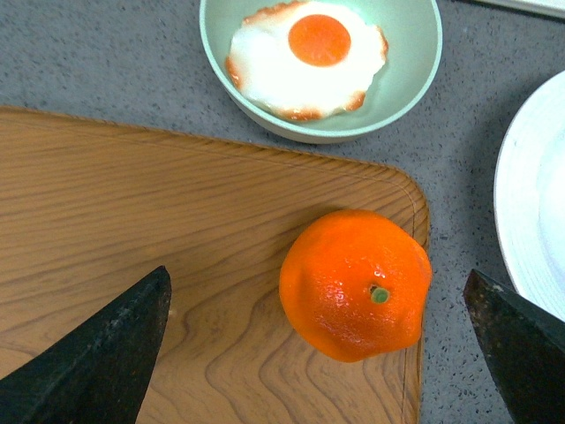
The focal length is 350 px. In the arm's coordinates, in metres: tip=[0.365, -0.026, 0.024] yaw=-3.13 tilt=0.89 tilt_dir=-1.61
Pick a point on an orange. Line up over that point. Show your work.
Orange: at (355, 284)
Going straight down, the gripper lands at: (293, 307)
Offset right in the image: about 0.025 m
Offset up in the image: about 0.008 m
Image right, in the arm's axes = (cos(yaw), sin(yaw)) = (cos(-3.13), sin(-3.13)) = (-1.000, -0.012)
Image up, in the arm's axes = (-sin(yaw), cos(yaw)) = (0.012, -1.000)
Move = offset right * image right + offset up * image up = 0.025 * (-1.000, -0.012) + 0.008 * (0.012, -1.000) = (-0.025, -0.008) m
Goal = tip + move = (0.365, -0.026) + (-0.025, -0.008) = (0.340, -0.034) m
Distance to move = sqrt((-0.025)^2 + (-0.008)^2) = 0.026 m
Lined up already (within 0.02 m)? 0.026 >= 0.02, so no
